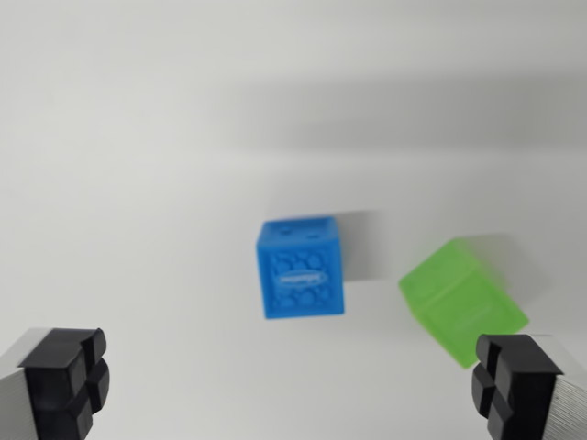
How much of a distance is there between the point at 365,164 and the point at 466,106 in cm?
7.8

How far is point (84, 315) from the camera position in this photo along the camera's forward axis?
1.208 ft

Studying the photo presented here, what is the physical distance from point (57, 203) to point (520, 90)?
1.107 ft

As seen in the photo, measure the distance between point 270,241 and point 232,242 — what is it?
2.23 inches

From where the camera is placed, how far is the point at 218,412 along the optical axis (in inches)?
15.28

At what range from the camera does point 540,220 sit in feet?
1.11

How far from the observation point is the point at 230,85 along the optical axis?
12.59 inches

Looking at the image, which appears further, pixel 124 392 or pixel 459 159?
pixel 124 392

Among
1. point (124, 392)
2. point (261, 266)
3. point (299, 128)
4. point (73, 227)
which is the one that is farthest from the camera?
point (124, 392)

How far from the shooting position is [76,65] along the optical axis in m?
0.32

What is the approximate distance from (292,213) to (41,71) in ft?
0.65

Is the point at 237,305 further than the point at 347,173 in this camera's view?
Yes

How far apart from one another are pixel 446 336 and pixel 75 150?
0.948 feet

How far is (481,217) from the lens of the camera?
13.35 inches

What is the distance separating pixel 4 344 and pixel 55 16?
0.26m

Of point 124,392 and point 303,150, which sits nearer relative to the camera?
point 303,150

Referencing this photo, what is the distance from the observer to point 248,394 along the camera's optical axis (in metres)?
0.38

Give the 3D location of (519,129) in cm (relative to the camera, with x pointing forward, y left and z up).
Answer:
(32.2, -15.0, 6.3)

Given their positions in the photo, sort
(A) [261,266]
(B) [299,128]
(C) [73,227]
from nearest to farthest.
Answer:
1. (A) [261,266]
2. (B) [299,128]
3. (C) [73,227]

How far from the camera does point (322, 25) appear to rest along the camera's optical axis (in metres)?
0.31

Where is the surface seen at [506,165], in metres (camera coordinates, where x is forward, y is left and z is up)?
(0.329, -0.145, 0.039)

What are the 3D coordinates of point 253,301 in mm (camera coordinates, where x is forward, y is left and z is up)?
(362, 37, -62)

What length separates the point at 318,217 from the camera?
1.125 feet
